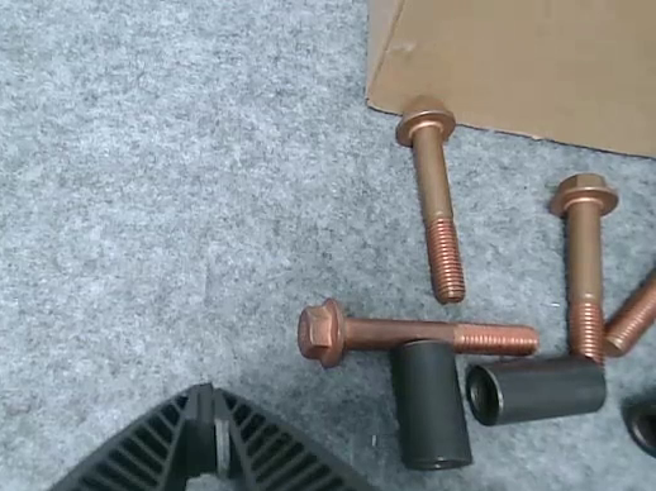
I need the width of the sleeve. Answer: 19 mm
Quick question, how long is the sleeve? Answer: 35 mm
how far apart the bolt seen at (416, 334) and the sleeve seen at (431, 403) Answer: 23 mm
